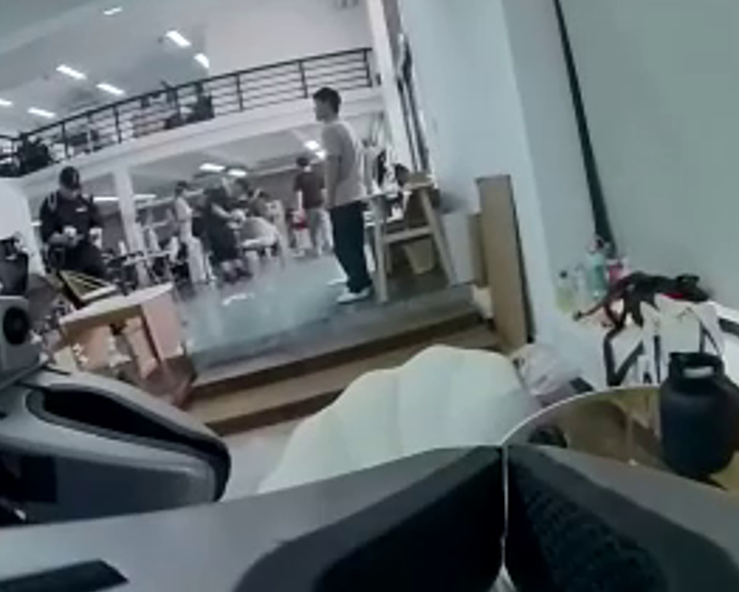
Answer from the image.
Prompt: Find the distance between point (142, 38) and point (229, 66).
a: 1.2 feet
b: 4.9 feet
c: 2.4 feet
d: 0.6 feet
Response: b: 4.9 feet

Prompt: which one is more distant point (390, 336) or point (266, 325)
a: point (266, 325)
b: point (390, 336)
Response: a: point (266, 325)

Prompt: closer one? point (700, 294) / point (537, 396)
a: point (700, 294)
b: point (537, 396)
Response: a: point (700, 294)

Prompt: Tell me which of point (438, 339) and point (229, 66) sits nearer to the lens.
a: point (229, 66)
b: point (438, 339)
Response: b: point (438, 339)

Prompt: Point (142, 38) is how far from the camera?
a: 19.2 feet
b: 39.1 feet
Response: a: 19.2 feet

